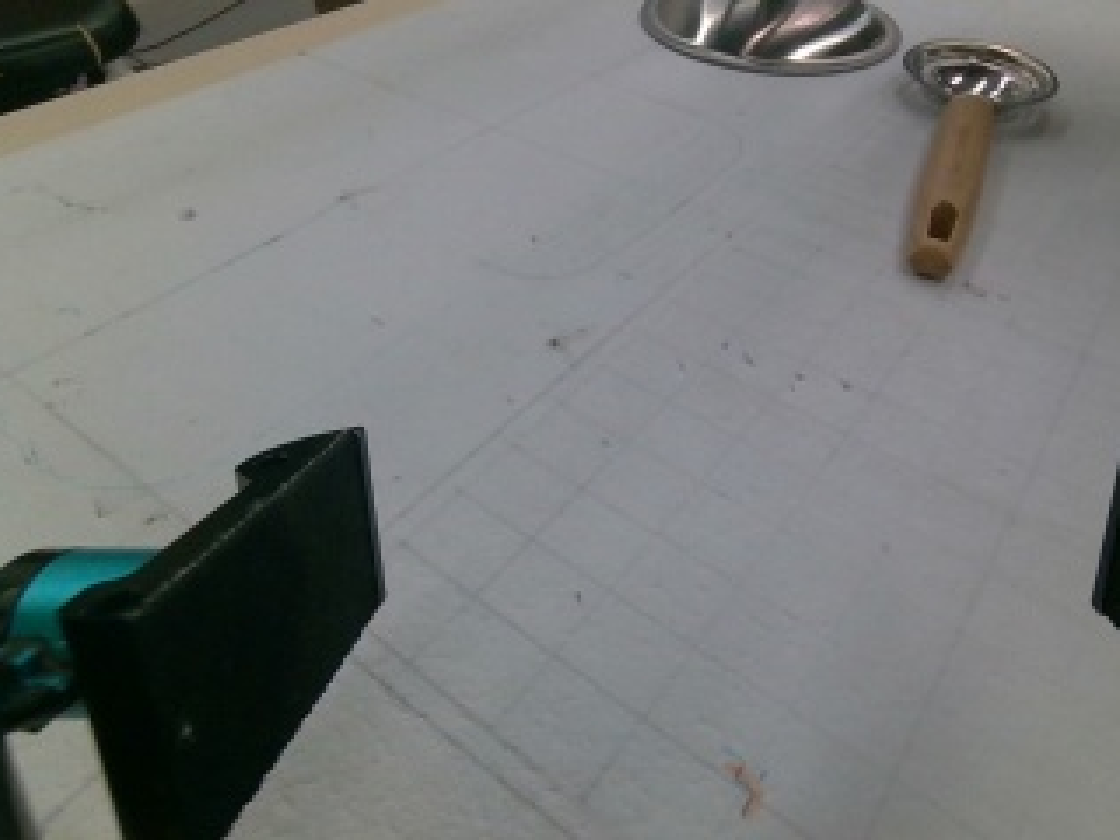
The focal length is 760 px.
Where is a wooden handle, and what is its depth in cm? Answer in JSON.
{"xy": [946, 201], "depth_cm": 29.0}
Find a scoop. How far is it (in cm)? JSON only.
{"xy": [985, 78], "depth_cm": 38.5}
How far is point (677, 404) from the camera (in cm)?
22.1
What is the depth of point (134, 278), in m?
0.249
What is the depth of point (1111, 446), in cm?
21.9
